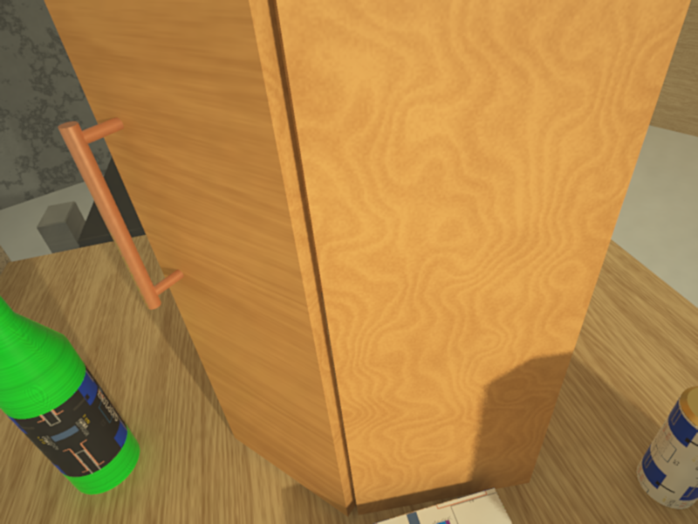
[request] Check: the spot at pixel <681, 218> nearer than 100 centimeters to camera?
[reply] No.
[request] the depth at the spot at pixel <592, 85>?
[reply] 22.3 centimeters.
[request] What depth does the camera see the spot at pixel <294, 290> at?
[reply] 28.2 centimeters.
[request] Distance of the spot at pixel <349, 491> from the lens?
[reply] 44.9 centimeters.
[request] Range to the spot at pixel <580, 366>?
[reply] 59.4 centimeters.
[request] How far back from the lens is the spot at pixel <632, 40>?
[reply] 21.3 centimeters.
